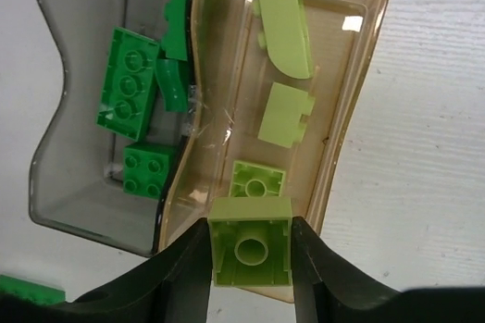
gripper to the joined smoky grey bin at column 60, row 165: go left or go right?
Left.

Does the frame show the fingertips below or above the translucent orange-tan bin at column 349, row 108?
Below.

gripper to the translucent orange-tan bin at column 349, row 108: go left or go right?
Right.

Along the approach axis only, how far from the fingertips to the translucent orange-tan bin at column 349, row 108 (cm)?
9.0 cm.

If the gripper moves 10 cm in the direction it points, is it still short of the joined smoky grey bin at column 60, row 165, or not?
No.

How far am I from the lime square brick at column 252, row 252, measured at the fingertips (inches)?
0.5 in.

